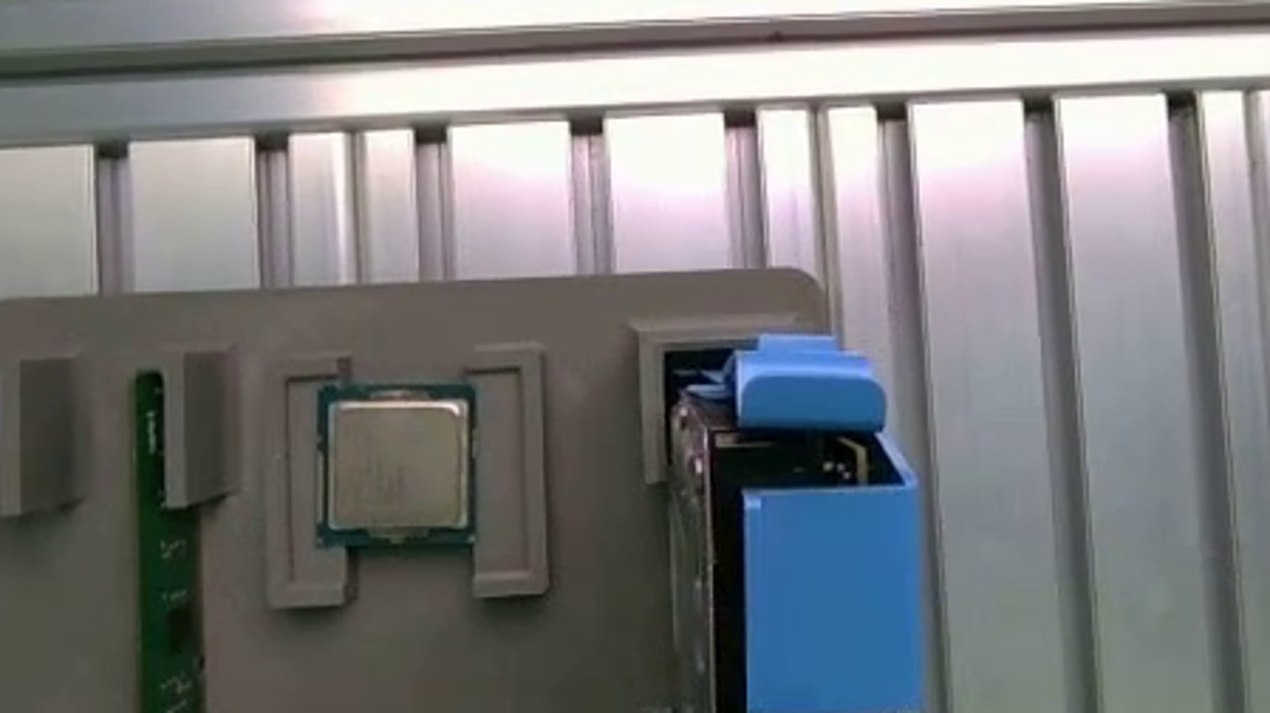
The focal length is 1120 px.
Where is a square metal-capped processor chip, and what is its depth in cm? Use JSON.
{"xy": [394, 445], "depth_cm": 26.2}
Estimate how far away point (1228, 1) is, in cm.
30.3
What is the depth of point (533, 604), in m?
0.273
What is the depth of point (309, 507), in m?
0.264
